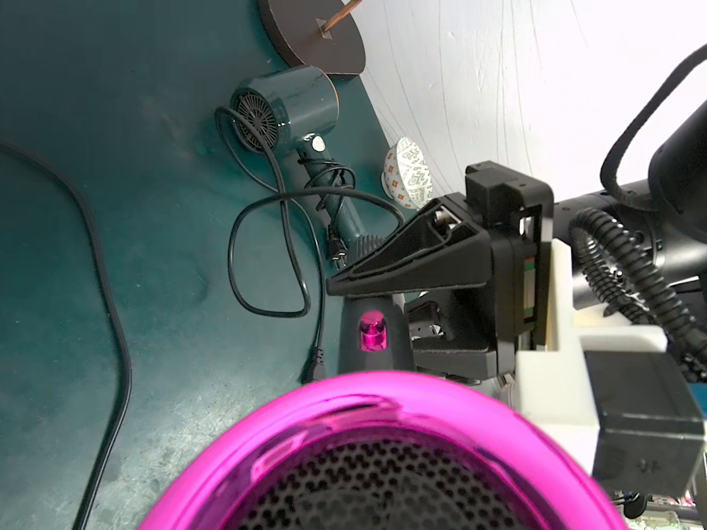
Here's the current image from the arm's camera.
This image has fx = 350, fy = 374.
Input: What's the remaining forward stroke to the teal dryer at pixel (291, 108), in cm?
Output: Around 34.6 cm forward.
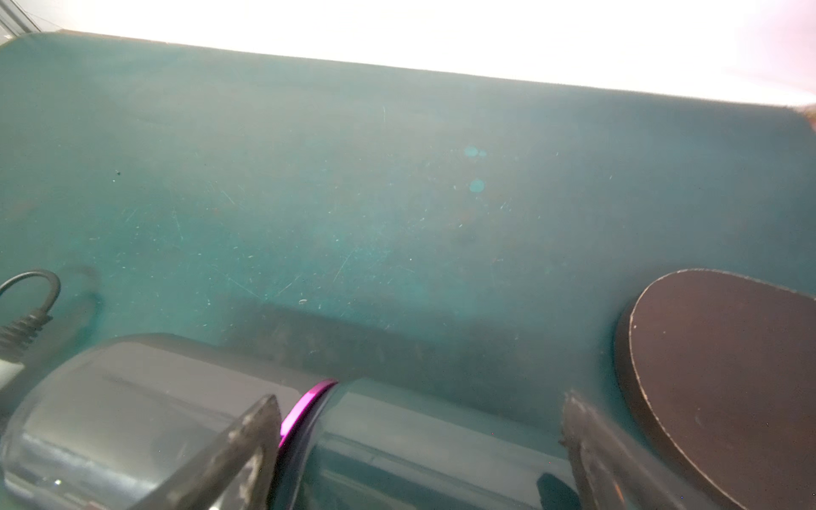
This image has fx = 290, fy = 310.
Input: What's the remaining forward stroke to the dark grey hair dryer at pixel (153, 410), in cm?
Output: Around 1.4 cm forward.
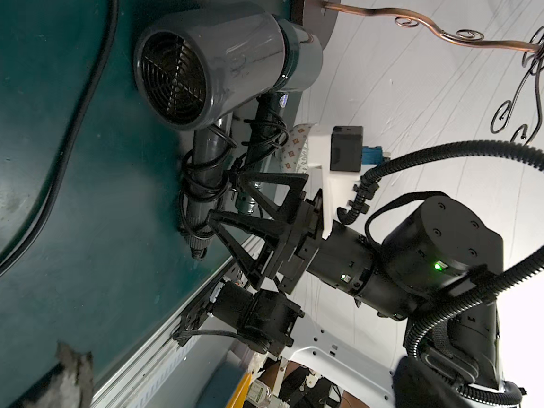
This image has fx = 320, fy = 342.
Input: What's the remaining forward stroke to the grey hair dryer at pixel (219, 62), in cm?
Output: Around 16.4 cm forward.
